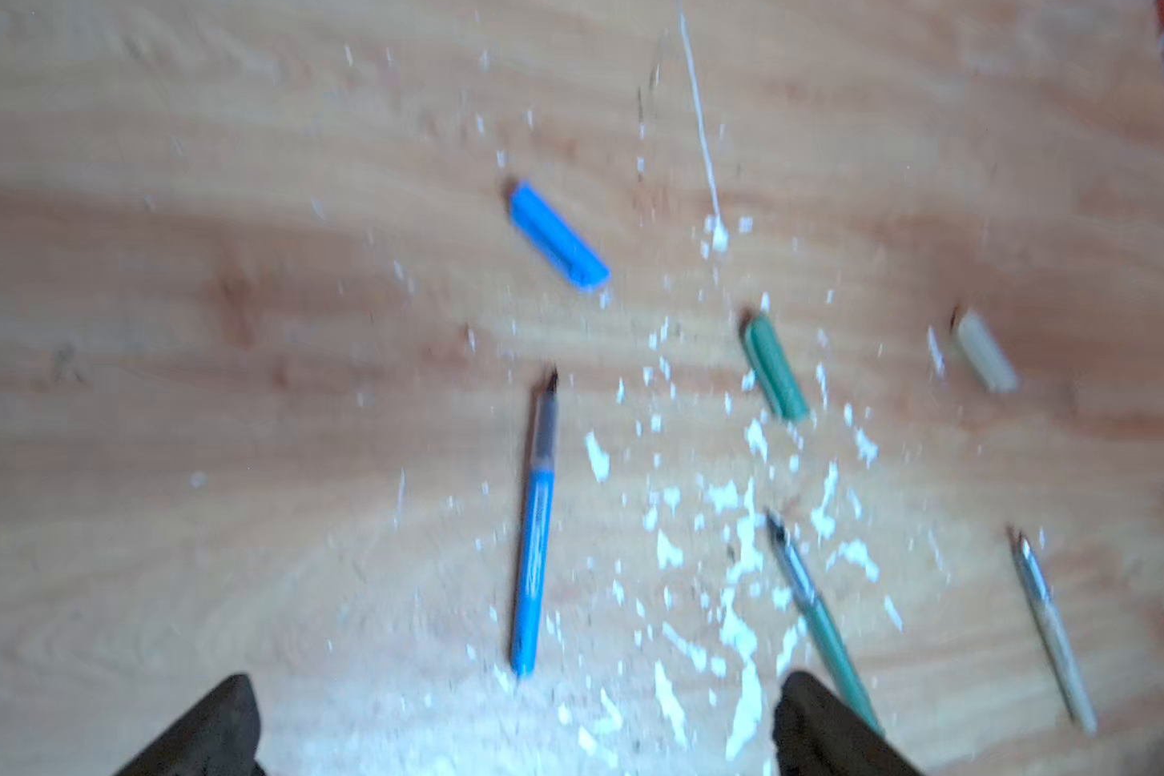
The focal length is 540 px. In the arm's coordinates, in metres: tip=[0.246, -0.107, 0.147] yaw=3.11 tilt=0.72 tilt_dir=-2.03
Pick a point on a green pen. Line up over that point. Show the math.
Green pen: pixel (817, 614)
Going straight down, the gripper lands at: (396, 590)
Error right in the image ≈ 0.214 m
Error up in the image ≈ -0.023 m
Image right, in the arm's axes = (cos(yaw), sin(yaw)) = (cos(3.11), sin(3.11)) = (-1.000, 0.032)
Image up, in the arm's axes = (-sin(yaw), cos(yaw)) = (-0.032, -1.000)
Move = error right * image right + error up * image up = 0.214 * (-1.000, 0.032) + (-0.023) * (-0.032, -1.000) = (-0.213, 0.030) m
Target = tip + move = (0.246, -0.107) + (-0.213, 0.030) = (0.033, -0.077) m
Length of the move = sqrt((-0.213)^2 + 0.030^2) = 0.215 m
Lined up to begin with (within 0.02 m)? 0.215 >= 0.02, so no
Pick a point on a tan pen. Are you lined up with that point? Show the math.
Tan pen: pixel (1053, 632)
Going straight down, the gripper lands at: (396, 590)
Error right in the image ≈ 0.411 m
Error up in the image ≈ -0.048 m
Image right, in the arm's axes = (cos(yaw), sin(yaw)) = (cos(3.11), sin(3.11)) = (-1.000, 0.032)
Image up, in the arm's axes = (-sin(yaw), cos(yaw)) = (-0.032, -1.000)
Move = error right * image right + error up * image up = 0.411 * (-1.000, 0.032) + (-0.048) * (-0.032, -1.000) = (-0.409, 0.061) m
Target = tip + move = (0.246, -0.107) + (-0.409, 0.061) = (-0.163, -0.046) m
Length of the move = sqrt((-0.409)^2 + 0.061^2) = 0.414 m
Lined up (within 0.02 m)? 0.414 >= 0.02, so no
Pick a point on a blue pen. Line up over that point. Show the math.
Blue pen: pixel (532, 543)
Going straight down, the gripper lands at: (396, 590)
Error right in the image ≈ 0.056 m
Error up in the image ≈ 0.016 m
Image right, in the arm's axes = (cos(yaw), sin(yaw)) = (cos(3.11), sin(3.11)) = (-1.000, 0.032)
Image up, in the arm's axes = (-sin(yaw), cos(yaw)) = (-0.032, -1.000)
Move = error right * image right + error up * image up = 0.056 * (-1.000, 0.032) + 0.016 * (-0.032, -1.000) = (-0.057, -0.014) m
Target = tip + move = (0.246, -0.107) + (-0.057, -0.014) = (0.189, -0.121) m
Length of the move = sqrt((-0.057)^2 + (-0.014)^2) = 0.059 m
Lined up to begin with (within 0.02 m)? 0.059 >= 0.02, so no
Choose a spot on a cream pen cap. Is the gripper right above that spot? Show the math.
Cream pen cap: pixel (984, 352)
Going straight down, the gripper lands at: (396, 590)
Error right in the image ≈ 0.373 m
Error up in the image ≈ 0.119 m
Image right, in the arm's axes = (cos(yaw), sin(yaw)) = (cos(3.11), sin(3.11)) = (-1.000, 0.032)
Image up, in the arm's axes = (-sin(yaw), cos(yaw)) = (-0.032, -1.000)
Move = error right * image right + error up * image up = 0.373 * (-1.000, 0.032) + 0.119 * (-0.032, -1.000) = (-0.377, -0.107) m
Target = tip + move = (0.246, -0.107) + (-0.377, -0.107) = (-0.131, -0.214) m
Length of the move = sqrt((-0.377)^2 + (-0.107)^2) = 0.392 m
Lined up (within 0.02 m)? 0.392 >= 0.02, so no
